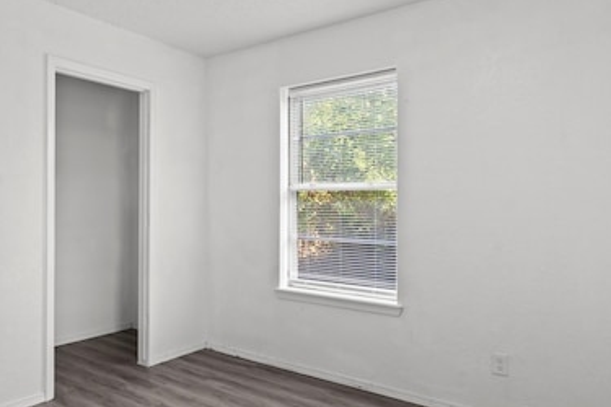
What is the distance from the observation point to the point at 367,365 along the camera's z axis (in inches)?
137

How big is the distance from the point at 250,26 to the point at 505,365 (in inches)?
110

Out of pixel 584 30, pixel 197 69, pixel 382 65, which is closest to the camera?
pixel 584 30

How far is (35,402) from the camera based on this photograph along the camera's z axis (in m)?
2.86

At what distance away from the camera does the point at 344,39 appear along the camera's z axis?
360 centimetres

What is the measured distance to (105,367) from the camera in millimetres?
3620

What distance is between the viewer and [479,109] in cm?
313

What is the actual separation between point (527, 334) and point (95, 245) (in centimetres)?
362

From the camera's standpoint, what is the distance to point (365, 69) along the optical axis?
351 centimetres

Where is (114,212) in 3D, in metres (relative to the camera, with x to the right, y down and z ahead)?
(-1.93, 0.09, 4.68)

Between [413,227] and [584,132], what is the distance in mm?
1051

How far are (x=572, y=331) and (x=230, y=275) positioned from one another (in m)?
2.43

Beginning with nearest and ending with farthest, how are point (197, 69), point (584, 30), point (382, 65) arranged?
point (584, 30)
point (382, 65)
point (197, 69)

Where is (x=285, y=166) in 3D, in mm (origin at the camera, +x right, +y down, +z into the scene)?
(-178, -292, 3906)

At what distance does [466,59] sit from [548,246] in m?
1.19

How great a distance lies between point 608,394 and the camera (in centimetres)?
279

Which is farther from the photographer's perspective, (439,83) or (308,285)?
(308,285)

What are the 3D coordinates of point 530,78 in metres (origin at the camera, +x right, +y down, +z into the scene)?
(1.23, -0.70, 2.99)

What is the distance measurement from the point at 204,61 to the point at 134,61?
83cm

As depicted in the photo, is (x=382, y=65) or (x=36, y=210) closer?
(x=36, y=210)

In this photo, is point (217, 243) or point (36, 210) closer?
point (36, 210)

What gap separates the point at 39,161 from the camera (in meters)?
2.92

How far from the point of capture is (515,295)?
3022 millimetres
